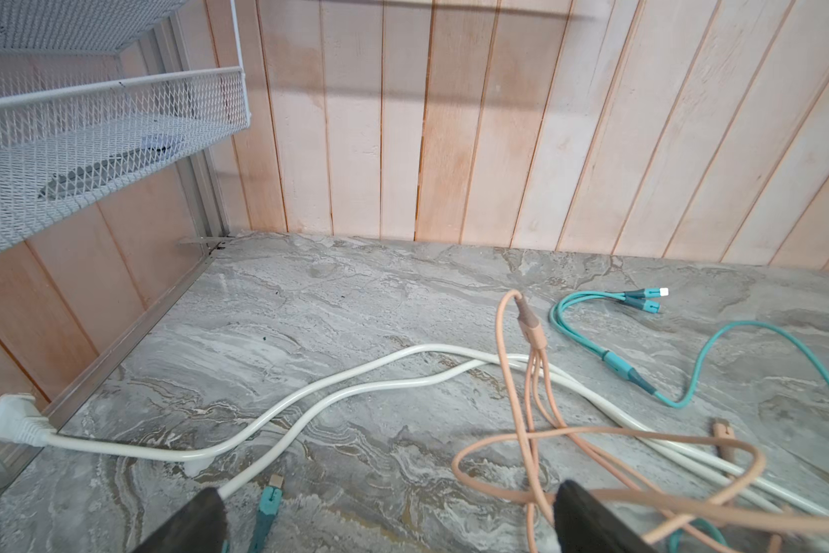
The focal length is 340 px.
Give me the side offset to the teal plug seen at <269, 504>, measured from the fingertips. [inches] Left by 2.6 inches.
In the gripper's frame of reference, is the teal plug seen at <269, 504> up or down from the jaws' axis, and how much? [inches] Down by 3.6 inches.
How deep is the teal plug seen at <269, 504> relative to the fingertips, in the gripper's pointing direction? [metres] About 0.064 metres.
